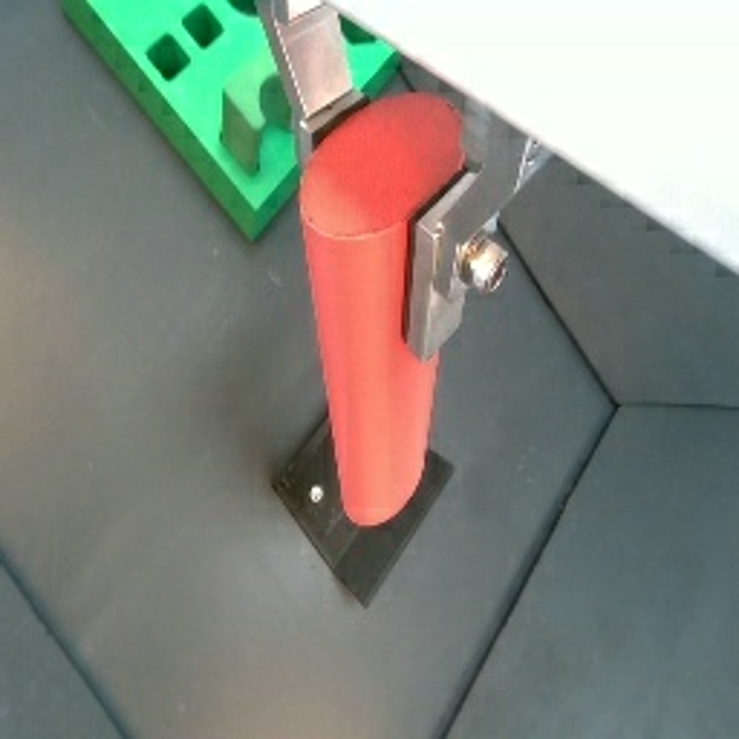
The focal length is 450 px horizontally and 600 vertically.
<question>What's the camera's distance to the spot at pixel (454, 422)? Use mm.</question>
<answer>451</answer>
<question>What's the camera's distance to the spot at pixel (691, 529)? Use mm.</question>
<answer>420</answer>
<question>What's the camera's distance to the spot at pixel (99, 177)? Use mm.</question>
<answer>385</answer>
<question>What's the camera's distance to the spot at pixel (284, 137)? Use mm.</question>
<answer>390</answer>
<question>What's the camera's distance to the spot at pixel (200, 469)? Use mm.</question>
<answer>372</answer>
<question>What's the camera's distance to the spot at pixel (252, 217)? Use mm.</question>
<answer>385</answer>
